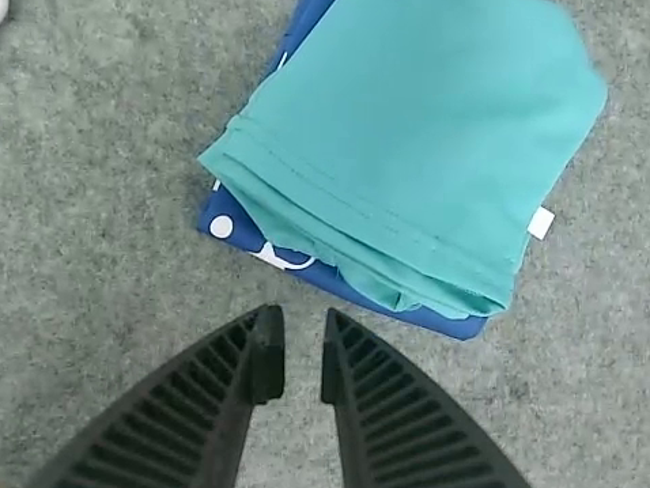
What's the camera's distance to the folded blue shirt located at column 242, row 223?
27.3 cm.
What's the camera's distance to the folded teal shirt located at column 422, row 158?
27.5 cm.
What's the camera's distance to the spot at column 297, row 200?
25.6 cm.
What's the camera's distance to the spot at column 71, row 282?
26.7 cm.
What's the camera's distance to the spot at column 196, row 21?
27.7 cm.
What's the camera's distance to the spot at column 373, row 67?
27.1 cm.
